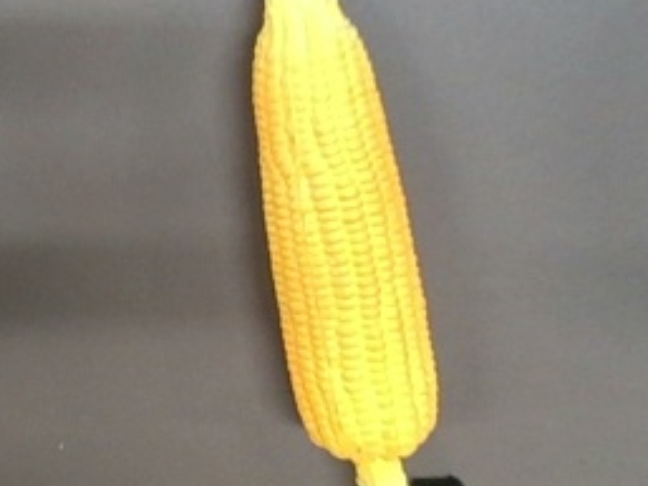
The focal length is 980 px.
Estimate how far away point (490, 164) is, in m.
0.354
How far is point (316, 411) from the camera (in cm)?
33.3
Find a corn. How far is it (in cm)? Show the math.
Location: (346, 237)
Endpoints: (267, 241), (409, 218)
Span in the image = sqrt((409 - 267)^2 + (241 - 218)^2) = 144 px
Physical span: about 4.8 cm
Depth = focal length * physical span / span in the image = 980 * 4.8 / 144 = 32.7 cm
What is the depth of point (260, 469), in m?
0.378
